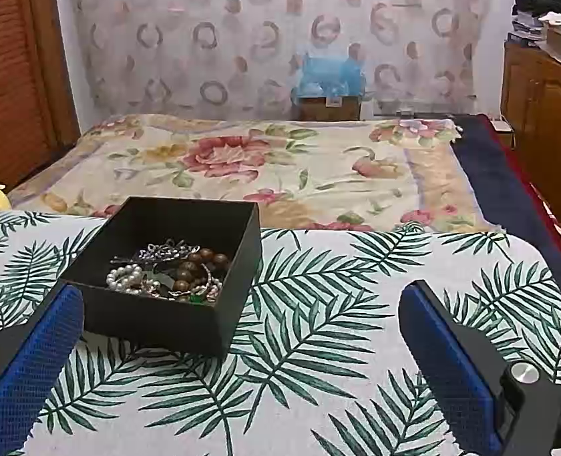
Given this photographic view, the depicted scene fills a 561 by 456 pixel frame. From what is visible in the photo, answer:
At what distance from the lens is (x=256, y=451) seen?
0.734 feet

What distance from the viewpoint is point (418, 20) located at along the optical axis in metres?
1.813

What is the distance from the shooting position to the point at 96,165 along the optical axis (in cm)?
115.2

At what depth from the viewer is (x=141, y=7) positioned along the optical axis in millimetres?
1888

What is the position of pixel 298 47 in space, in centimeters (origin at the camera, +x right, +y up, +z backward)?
(10.8, 92.7, -198.8)

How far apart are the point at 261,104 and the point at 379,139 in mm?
1033

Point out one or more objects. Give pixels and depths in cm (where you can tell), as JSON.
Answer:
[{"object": "box", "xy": [170, 312], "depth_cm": 26.1}, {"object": "jewelry", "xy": [172, 268]}]

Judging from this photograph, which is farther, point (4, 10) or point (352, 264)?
point (4, 10)

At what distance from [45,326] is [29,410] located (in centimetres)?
2.2

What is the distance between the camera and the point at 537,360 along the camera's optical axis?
0.252 m

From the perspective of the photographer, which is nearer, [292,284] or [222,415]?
[222,415]

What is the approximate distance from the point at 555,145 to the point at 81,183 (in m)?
1.817

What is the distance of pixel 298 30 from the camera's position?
1934 mm

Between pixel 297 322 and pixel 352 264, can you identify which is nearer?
pixel 297 322

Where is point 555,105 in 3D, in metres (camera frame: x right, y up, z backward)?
(1.201, 0.475, -1.427)

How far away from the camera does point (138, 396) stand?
0.256 m

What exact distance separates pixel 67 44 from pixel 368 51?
169.5 centimetres

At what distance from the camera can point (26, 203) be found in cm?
89.5
